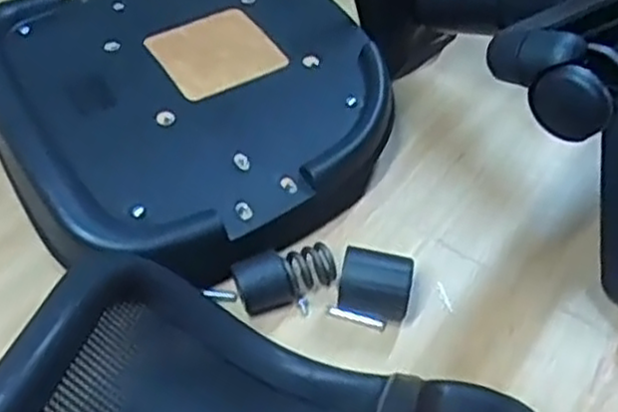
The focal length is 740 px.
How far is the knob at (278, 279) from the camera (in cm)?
68.0
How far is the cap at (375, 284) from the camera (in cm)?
67.4
